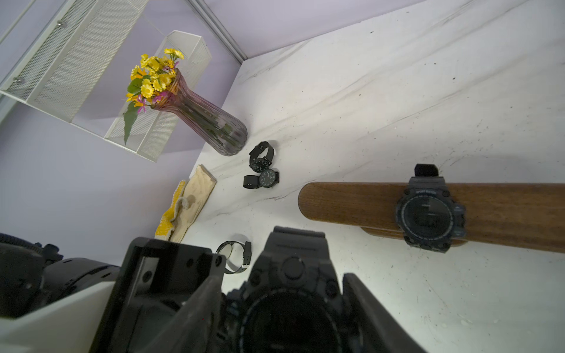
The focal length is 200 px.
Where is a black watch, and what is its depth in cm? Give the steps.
Position in the image: (265, 180)
Edges: (243, 179), (279, 177)
Apparent span = sqrt((279 - 243)^2 + (179 - 177)^2) = 36 px
True span: about 8.2 cm
Distance = focal length * true span / apparent span = 200 * 8.2 / 36 = 45.6 cm
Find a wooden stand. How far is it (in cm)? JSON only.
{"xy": [513, 226], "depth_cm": 16.1}
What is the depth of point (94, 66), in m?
0.399
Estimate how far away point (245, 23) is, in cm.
64.7
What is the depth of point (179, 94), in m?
0.415
